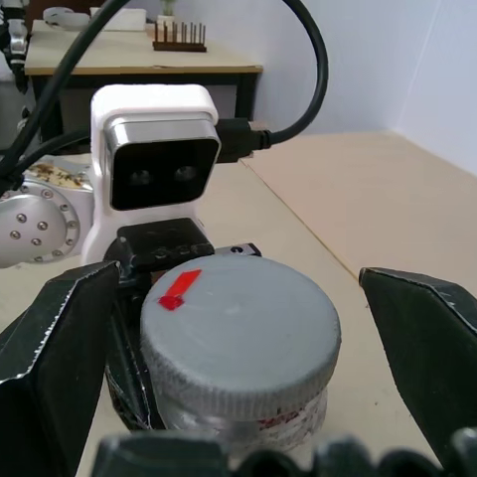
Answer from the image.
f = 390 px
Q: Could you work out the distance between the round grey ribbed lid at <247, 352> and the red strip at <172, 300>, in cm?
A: 2.3cm
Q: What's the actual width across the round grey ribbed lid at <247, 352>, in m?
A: 0.047m
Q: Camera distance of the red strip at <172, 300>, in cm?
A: 9.8cm
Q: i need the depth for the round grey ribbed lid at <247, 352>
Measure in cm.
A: 8.5cm
